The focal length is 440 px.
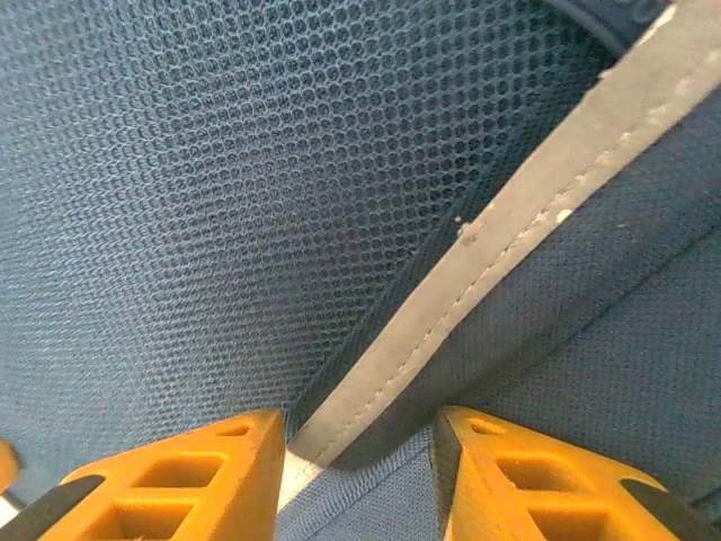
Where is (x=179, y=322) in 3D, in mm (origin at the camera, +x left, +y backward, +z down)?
(39, -97, 12)

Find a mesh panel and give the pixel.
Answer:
(225, 204)

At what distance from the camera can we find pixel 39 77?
84 mm

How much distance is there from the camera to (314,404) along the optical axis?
9.5cm

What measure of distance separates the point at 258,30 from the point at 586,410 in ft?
0.30

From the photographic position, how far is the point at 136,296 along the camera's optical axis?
97 mm

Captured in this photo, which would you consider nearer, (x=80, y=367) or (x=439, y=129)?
(x=439, y=129)

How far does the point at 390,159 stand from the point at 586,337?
48 mm

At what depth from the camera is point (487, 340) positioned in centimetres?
8.0

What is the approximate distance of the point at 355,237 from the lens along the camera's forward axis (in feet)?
0.28

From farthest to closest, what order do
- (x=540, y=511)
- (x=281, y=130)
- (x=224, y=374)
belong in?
1. (x=224, y=374)
2. (x=281, y=130)
3. (x=540, y=511)

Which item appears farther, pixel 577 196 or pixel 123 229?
pixel 123 229

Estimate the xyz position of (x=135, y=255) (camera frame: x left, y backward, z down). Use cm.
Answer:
(4.7, -9.3, -0.3)

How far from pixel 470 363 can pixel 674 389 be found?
0.118 ft

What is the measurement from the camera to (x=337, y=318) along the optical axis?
3.60 inches

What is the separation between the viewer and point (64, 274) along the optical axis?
0.322 ft

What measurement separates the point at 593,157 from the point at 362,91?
38 millimetres

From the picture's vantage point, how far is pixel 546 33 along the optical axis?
0.07m
